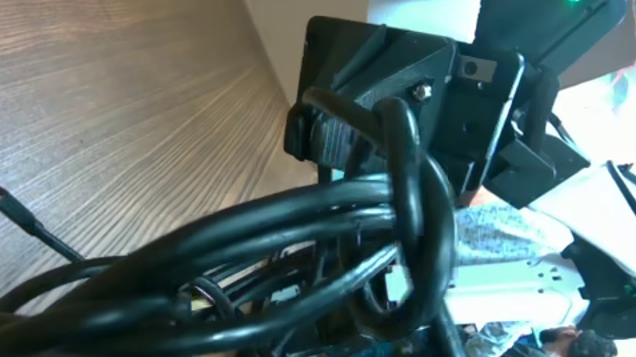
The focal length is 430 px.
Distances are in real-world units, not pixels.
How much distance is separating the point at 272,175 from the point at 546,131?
49.4 centimetres

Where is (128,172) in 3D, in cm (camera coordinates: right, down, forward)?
(-17.3, -0.5, 38.7)

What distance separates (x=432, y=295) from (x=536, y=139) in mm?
234

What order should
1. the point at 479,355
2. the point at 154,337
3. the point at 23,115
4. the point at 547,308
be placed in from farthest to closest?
the point at 479,355
the point at 547,308
the point at 23,115
the point at 154,337

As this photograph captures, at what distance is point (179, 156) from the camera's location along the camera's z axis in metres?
0.475

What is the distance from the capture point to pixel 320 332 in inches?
18.30

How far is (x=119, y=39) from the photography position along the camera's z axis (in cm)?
43.5

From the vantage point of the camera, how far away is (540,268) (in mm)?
445

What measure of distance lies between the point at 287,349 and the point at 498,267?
24.9cm

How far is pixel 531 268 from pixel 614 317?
3.22 inches

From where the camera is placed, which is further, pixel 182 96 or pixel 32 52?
pixel 182 96

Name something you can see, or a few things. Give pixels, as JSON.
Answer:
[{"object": "cords", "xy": [206, 279]}]

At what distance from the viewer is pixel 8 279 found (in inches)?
9.92

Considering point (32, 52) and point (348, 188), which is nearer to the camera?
point (348, 188)

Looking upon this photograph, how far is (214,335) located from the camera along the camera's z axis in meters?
0.076

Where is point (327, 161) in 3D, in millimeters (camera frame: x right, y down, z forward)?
(3, -5, 146)

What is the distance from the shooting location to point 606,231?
361 mm

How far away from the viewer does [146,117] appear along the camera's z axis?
43.8 centimetres
